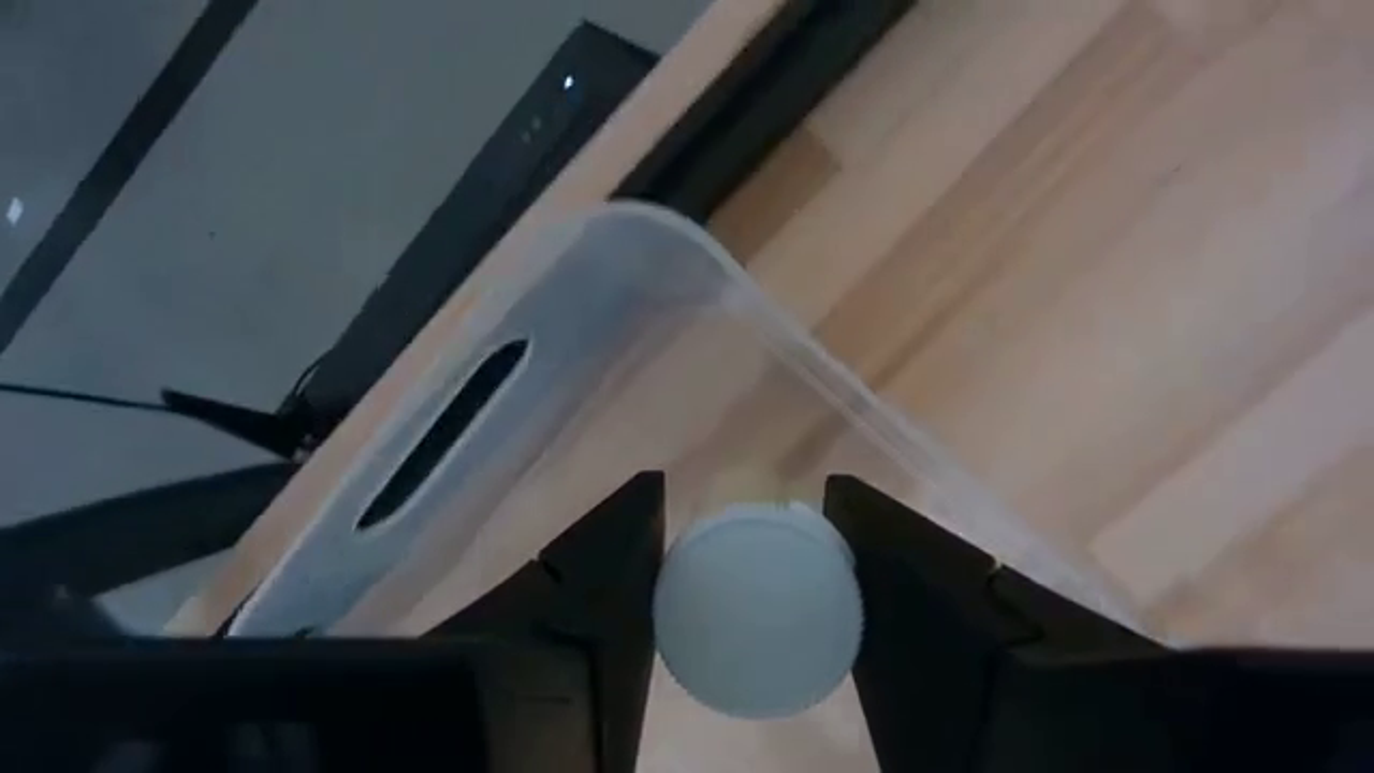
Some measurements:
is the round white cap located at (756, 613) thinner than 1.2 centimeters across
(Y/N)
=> N
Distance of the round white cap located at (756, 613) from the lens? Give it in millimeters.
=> 77 millimeters
